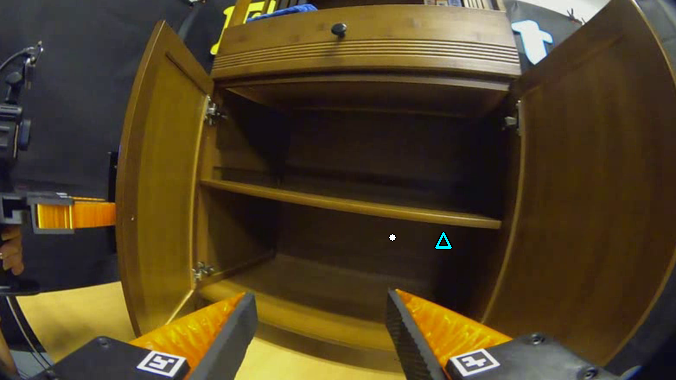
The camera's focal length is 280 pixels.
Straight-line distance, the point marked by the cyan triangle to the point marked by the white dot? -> 15.1 cm
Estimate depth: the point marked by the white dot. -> 78.0 cm
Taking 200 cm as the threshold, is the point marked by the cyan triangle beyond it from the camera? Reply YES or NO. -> NO
